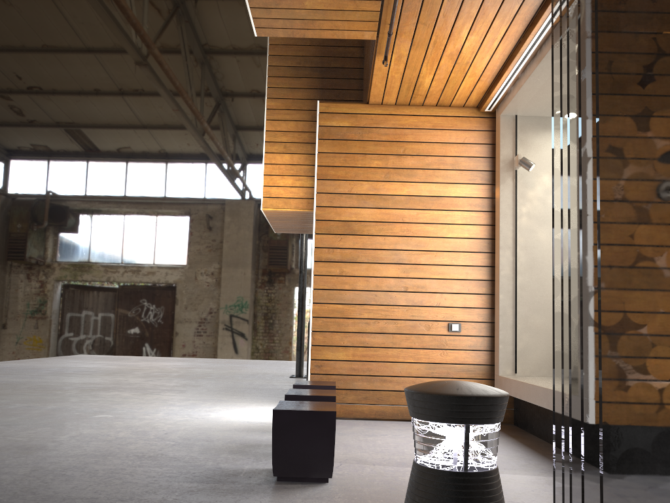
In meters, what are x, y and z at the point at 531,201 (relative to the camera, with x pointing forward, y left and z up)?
(5.44, -1.85, 0.74)

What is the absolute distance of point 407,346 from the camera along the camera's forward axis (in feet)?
18.0

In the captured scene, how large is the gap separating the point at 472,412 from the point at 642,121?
0.73m

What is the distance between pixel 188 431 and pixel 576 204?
4.01 m

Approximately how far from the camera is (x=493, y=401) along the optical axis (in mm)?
1405

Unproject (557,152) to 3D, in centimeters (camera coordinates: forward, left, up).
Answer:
(130, -50, 29)

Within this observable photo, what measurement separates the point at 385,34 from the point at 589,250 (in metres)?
3.70

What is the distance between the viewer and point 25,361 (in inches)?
485

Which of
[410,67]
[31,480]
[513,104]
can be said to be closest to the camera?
[31,480]

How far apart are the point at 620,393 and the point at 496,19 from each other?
3.77 meters

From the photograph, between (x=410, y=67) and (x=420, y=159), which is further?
(x=420, y=159)

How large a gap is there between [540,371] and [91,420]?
4.01 meters

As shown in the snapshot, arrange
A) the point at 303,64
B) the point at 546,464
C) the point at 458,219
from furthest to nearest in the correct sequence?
1. the point at 303,64
2. the point at 458,219
3. the point at 546,464

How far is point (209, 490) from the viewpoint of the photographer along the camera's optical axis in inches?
115

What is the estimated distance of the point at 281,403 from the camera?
11.2ft

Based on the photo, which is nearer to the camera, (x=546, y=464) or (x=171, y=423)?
(x=546, y=464)

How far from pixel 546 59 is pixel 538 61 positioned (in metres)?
0.09

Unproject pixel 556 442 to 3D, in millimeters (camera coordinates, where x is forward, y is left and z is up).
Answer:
(1246, -476, -348)

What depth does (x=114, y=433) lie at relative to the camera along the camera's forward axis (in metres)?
4.42

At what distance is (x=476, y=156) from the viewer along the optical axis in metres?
5.67

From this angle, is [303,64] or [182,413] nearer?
[182,413]

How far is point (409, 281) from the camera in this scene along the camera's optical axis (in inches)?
219

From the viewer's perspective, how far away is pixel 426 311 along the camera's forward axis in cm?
553
